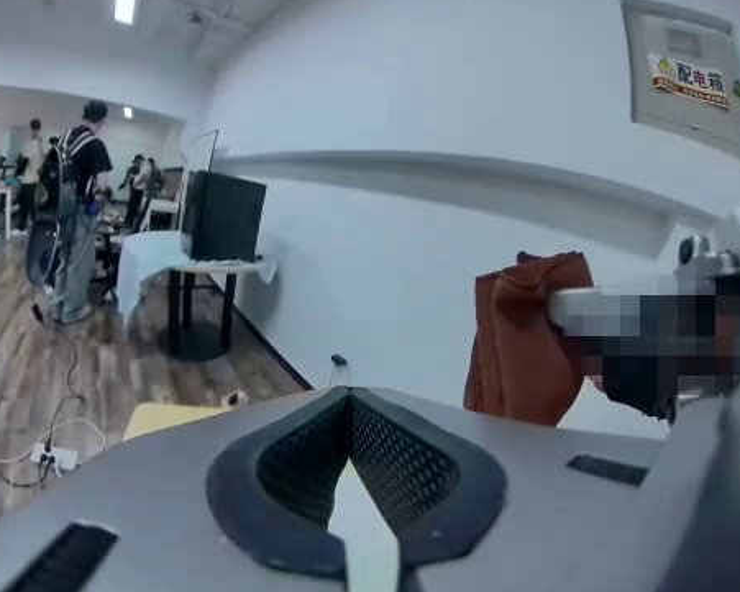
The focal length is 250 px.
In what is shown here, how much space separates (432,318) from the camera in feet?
3.543

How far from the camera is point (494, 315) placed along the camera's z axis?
16.3 cm

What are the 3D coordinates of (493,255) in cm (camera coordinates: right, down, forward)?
(48.4, -15.2, 91.9)

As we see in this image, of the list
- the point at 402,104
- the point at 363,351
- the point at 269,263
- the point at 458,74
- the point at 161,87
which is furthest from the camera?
the point at 161,87

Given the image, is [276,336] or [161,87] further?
[161,87]

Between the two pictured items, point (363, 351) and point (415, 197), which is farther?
point (363, 351)

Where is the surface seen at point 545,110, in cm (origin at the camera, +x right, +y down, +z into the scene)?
(60.9, -59.8, 60.9)

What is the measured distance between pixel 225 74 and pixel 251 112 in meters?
1.863

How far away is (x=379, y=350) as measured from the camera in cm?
125.2

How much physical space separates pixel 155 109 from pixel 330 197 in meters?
4.031

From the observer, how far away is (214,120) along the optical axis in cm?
254.6

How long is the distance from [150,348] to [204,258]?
929 millimetres

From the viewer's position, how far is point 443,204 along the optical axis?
3.363 feet

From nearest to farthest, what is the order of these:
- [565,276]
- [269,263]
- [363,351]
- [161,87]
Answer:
[565,276]
[363,351]
[269,263]
[161,87]

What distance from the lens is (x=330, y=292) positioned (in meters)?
1.454

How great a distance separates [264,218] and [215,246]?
2.576 feet

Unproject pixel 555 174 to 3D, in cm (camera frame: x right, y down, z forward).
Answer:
(62.9, -38.4, 67.1)

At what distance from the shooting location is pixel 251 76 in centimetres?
185.8

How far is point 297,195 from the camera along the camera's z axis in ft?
5.381

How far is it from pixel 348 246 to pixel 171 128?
15.039 ft

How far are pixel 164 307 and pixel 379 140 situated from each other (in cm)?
240.0

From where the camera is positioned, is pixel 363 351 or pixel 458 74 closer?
pixel 458 74

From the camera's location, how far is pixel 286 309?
5.706ft
